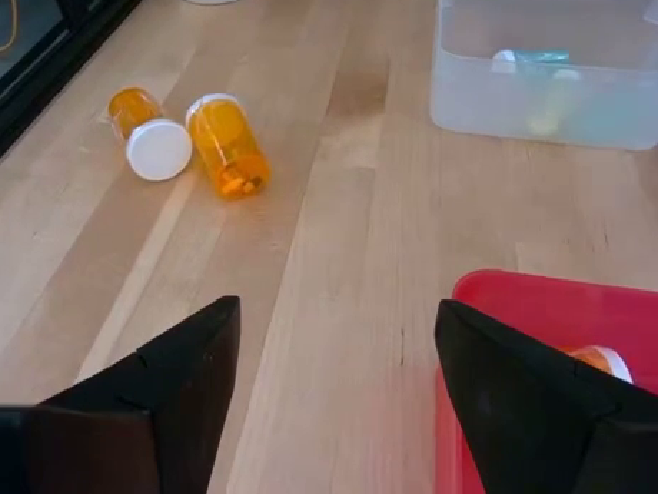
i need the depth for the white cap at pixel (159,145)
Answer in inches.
12.6 in
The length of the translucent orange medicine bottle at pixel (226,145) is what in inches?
3.1 in
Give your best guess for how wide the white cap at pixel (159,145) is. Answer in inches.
1.8 in
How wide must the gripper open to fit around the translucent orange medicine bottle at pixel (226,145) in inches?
1.5 in
